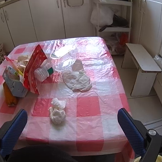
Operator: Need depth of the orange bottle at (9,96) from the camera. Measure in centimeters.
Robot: 27
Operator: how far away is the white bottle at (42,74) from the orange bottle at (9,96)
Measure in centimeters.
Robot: 12
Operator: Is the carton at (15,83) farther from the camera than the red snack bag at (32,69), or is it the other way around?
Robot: red snack bag
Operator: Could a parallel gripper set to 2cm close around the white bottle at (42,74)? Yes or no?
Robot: No
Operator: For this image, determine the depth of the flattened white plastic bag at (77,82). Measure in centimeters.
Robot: 30
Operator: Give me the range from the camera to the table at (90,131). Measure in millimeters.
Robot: 201
